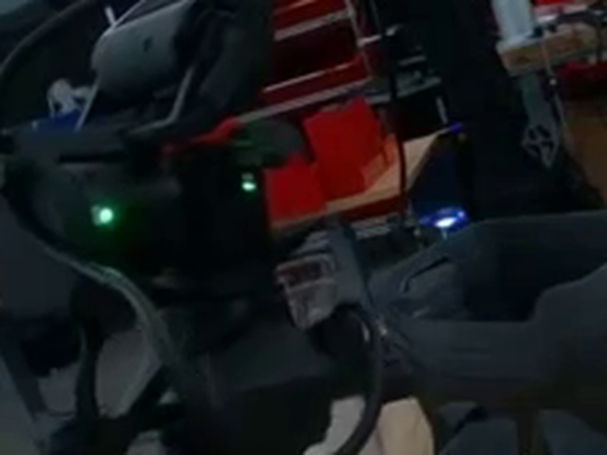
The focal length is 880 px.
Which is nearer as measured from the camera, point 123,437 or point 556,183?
point 123,437

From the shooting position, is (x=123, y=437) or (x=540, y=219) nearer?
(x=123, y=437)

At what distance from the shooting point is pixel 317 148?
2.229 m

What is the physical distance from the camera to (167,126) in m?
0.403

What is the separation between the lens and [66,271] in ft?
1.228

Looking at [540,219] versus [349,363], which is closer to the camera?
[349,363]

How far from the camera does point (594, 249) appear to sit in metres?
0.620

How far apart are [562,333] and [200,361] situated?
227mm

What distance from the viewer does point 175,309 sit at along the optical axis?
16.05 inches

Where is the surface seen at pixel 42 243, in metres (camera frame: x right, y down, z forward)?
(-0.100, 0.008, 0.370)

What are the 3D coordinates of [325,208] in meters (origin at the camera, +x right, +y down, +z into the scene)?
(0.061, -0.043, 2.181)

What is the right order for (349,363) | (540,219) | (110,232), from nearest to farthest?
(110,232)
(349,363)
(540,219)

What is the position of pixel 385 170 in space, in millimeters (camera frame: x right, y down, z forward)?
(220, -146, 2321)

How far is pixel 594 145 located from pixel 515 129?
205.9 cm

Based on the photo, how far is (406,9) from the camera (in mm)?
631

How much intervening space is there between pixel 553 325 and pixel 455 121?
22.3cm

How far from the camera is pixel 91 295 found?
399 mm

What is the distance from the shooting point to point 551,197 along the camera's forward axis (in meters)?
0.684

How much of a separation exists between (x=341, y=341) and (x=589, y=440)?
348 millimetres

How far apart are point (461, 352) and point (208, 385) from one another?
8.56 inches

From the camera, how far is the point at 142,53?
1.378 feet

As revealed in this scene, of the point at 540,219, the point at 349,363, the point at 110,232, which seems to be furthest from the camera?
the point at 540,219

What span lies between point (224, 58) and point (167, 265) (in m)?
0.101
